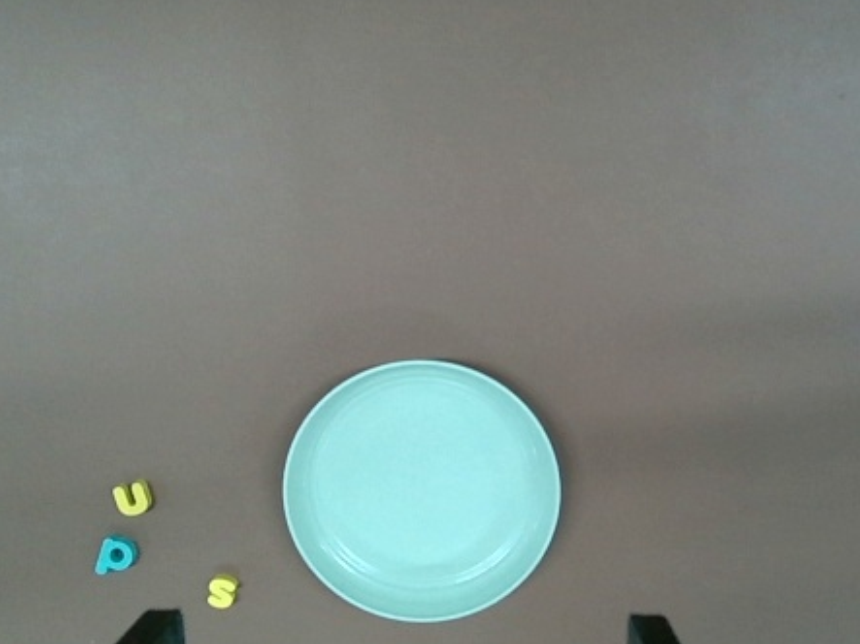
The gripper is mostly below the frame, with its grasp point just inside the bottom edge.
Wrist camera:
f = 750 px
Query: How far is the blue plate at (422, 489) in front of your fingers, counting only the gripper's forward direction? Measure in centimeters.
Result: 38.6cm or so.
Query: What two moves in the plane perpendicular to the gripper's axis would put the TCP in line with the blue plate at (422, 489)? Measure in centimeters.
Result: Move the gripper 1.6cm to the left and 8.3cm down.
